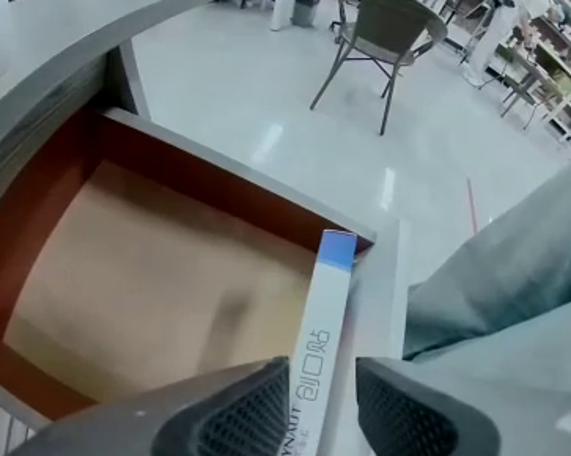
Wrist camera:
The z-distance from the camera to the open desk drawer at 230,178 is 0.172 meters.
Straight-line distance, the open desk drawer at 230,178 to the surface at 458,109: 2.378 meters.
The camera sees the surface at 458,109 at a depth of 1.661 meters.
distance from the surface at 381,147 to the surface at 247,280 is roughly 1.235 meters
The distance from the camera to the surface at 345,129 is 1.203 meters.
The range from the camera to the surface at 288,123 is 1.161 meters.
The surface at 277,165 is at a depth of 1.019 meters.
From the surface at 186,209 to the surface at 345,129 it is 1.196 meters.
